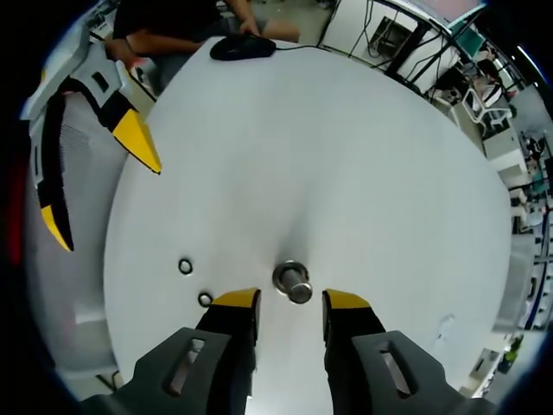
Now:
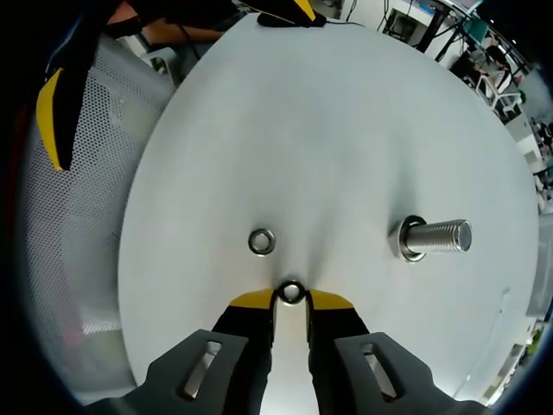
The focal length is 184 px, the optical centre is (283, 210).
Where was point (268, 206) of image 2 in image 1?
[196, 243]
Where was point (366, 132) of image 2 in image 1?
[275, 185]
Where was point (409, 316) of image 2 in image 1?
[306, 330]
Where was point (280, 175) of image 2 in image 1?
[204, 223]
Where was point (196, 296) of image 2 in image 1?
[157, 296]
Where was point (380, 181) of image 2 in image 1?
[279, 228]
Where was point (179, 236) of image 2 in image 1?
[145, 257]
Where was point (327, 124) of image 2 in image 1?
[242, 179]
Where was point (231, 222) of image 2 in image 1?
[174, 252]
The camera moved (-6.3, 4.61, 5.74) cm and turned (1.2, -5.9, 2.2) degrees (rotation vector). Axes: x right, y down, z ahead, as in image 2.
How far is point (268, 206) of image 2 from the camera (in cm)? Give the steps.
Same point in image 1: (196, 243)
Lens distortion: too large to triangulate
Depth by eye ≈ 13.1 cm
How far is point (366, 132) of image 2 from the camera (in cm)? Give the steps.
Same point in image 1: (275, 185)
Lens distortion: too large to triangulate
Depth by eye ≈ 14.1 cm
